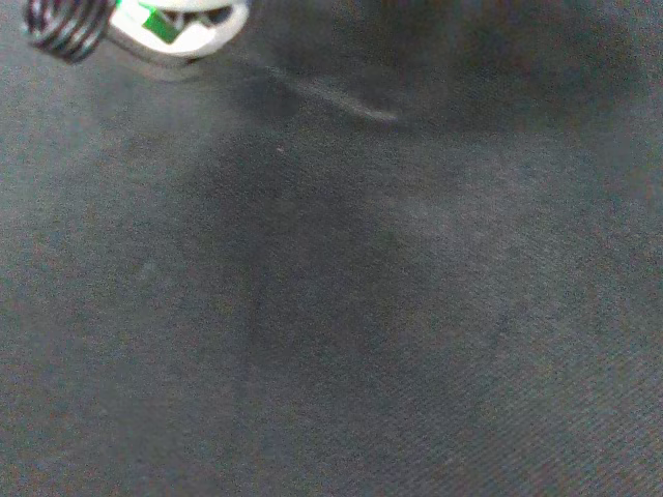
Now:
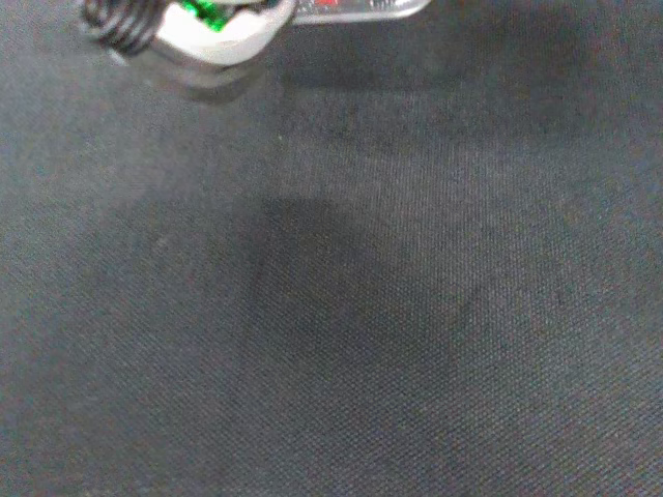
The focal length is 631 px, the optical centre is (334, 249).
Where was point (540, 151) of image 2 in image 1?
[567, 162]
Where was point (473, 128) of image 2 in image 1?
[492, 138]
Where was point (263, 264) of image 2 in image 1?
[262, 292]
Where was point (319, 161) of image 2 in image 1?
[322, 174]
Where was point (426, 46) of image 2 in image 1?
[436, 48]
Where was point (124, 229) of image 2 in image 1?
[104, 253]
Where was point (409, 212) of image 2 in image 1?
[425, 232]
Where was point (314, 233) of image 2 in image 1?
[319, 256]
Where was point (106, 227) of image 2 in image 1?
[83, 251]
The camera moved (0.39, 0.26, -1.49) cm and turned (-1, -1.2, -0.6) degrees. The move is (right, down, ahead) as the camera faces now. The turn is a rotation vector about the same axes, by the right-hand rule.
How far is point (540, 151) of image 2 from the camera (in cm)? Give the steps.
Match in image 1: (567, 162)
Lens distortion: small
With the camera's turn undone = (567, 162) rotated by (1, 1.2, 0.6) degrees = (584, 153)
Shift in x = 584 - 540 = 44 px
Pixels from centre = 584 - 334 = 250 px
Depth = (focal length × move right - pixels from centre × move ahead) / shift = (631 × 0.39 - 250 × (-1.49)) / 44 = (246.09 - (-372.5)) / 44 = 618.59 / 44 = 14.1 cm
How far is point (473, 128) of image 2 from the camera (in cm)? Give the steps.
Match in image 1: (492, 138)
Lens distortion: small
With the camera's turn undone = (492, 138) rotated by (1, 1.2, 0.6) degrees = (508, 128)
Shift in x = 508 - 473 = 35 px
Pixels from centre = 508 - 334 = 174 px
Depth = (focal length × move right - pixels from centre × move ahead) / shift = (631 × 0.39 - 174 × (-1.49)) / 35 = (246.09 - (-259.26)) / 35 = 505.35 / 35 = 14.4 cm
